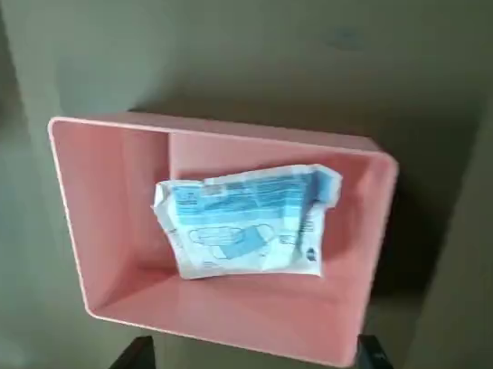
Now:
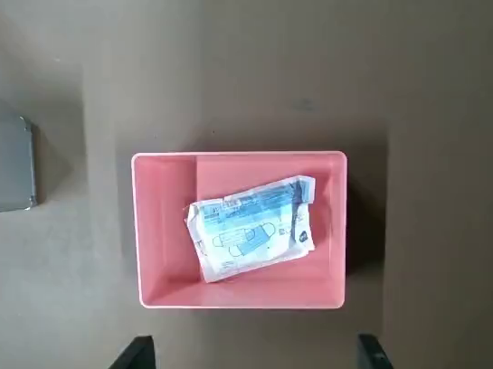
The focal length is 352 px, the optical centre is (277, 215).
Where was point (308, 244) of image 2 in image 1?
[316, 264]
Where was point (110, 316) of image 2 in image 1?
[78, 291]
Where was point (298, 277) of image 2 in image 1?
[302, 291]
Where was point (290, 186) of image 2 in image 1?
[303, 179]
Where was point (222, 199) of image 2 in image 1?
[202, 182]
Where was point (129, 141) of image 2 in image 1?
[76, 81]
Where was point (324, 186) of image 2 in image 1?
[355, 183]
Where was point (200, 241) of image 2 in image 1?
[174, 230]
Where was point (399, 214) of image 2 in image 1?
[466, 236]
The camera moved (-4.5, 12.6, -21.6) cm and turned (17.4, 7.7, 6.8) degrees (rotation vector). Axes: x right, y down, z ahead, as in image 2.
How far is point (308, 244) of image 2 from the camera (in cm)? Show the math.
Match in image 1: (316, 264)
Lens distortion: small
With the camera's turn undone = (316, 264) rotated by (-17.4, -7.7, -6.8) degrees = (282, 378)
Disparity in y = 378 - 244 = 134 px
Pixels from centre = 378 - 215 = 163 px
Depth = (focal length * move down - pixels from centre * move ahead) / disparity = (352 * 12.6 - 163 * (-21.6)) / 134 = (4435.2 - (-3520.8)) / 134 = 7956 / 134 = 59.4 cm
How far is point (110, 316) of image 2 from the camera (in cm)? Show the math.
Match in image 1: (78, 291)
Lens distortion: small
With the camera's turn undone = (78, 291) rotated by (-17.4, -7.7, -6.8) degrees = (-5, 464)
Disparity in y = 464 - 316 = 148 px
Pixels from centre = 464 - 215 = 249 px
Depth = (focal length * move down - pixels from centre * move ahead) / disparity = (352 * 12.6 - 249 * (-21.6)) / 148 = (4435.2 - (-5378.4)) / 148 = 9813.6 / 148 = 66.3 cm
